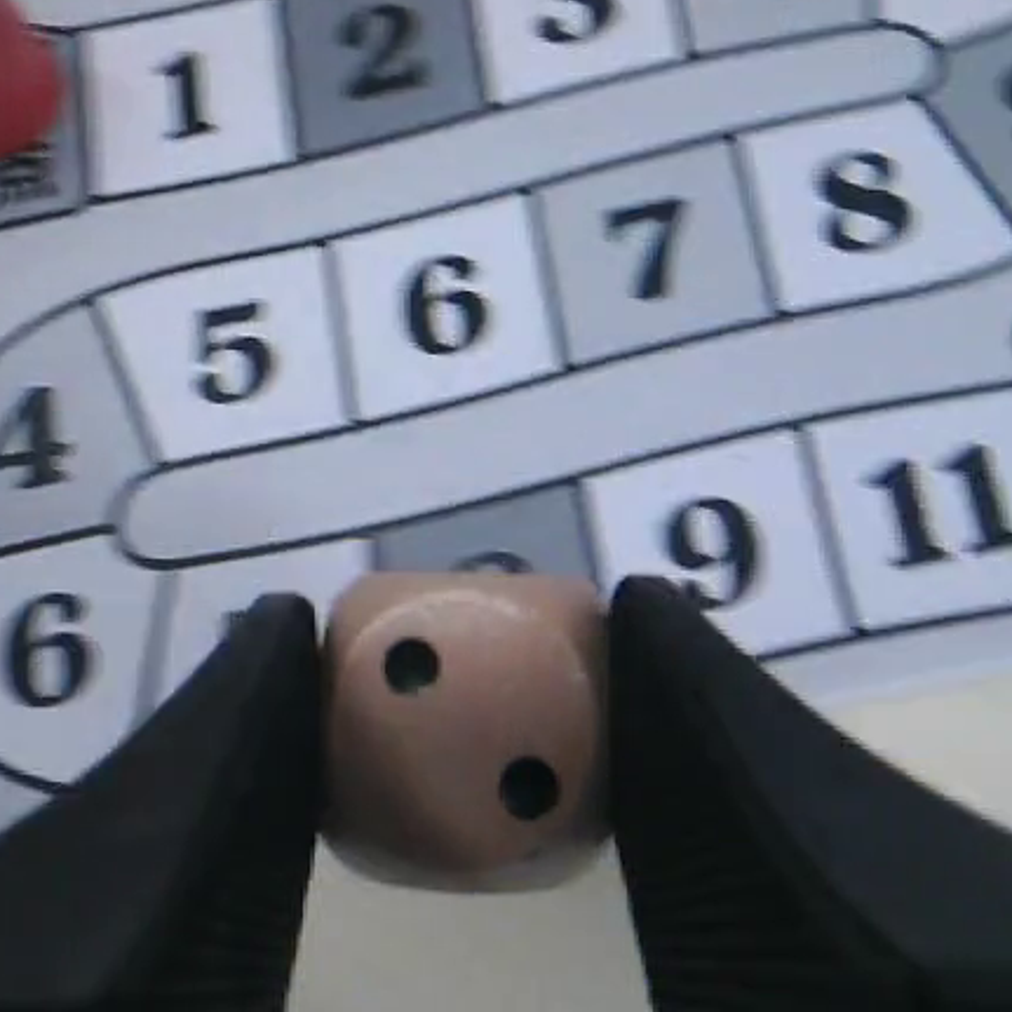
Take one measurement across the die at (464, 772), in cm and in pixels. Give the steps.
Physical size ≈ 2.9 cm
Opposite edges: (464, 571), (464, 891)
Apparent size = 891 - 571 = 320 px
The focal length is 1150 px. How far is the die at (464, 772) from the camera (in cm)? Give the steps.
Distance = focal length * physical size / apparent size = 1150 * 2.9 / 320 = 10.4 cm
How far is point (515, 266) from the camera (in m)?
0.258
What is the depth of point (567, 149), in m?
0.264
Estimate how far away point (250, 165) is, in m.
0.270
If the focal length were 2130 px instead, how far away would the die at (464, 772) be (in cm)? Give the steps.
Distance = focal length * physical size / apparent size = 2130 * 2.9 / 320 = 19.3 cm
